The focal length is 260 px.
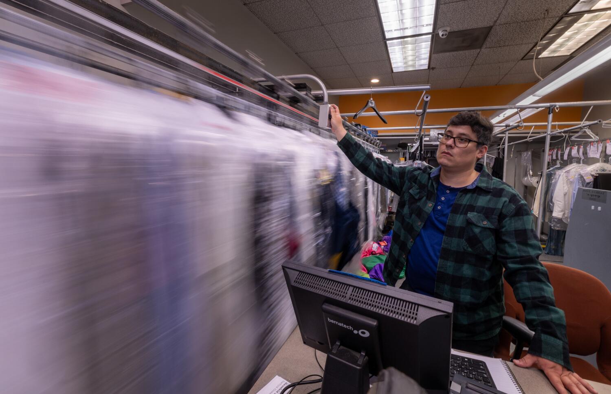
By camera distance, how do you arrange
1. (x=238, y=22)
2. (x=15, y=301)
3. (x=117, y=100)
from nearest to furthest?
(x=15, y=301) → (x=117, y=100) → (x=238, y=22)

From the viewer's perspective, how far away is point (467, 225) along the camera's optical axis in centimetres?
111

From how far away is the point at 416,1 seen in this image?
2.58 m

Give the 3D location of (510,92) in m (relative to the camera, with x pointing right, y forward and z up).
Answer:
(3.93, 5.06, 2.01)

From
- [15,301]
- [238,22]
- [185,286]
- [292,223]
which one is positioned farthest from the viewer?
[238,22]

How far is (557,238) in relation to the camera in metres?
4.11

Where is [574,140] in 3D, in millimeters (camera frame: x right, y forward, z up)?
(4589, 4520, 971)

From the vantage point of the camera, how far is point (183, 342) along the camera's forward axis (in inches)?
22.9

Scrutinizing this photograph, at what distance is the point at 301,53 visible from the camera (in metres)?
3.84

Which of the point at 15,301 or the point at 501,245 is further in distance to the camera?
the point at 501,245

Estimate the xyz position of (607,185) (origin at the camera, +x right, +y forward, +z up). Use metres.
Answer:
(2.90, 2.54, 0.11)

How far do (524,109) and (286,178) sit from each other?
255 centimetres

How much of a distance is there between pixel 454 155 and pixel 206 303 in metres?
1.12

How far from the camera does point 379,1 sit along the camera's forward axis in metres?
2.60

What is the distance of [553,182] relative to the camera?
4.02 m

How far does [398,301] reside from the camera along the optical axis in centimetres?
56

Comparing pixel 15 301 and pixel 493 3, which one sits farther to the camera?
pixel 493 3

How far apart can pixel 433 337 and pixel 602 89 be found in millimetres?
6392

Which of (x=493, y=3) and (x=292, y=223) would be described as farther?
(x=493, y=3)

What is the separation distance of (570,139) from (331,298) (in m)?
5.15

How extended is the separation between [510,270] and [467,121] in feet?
2.10

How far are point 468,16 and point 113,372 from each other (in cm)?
391

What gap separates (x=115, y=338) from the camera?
1.52 feet
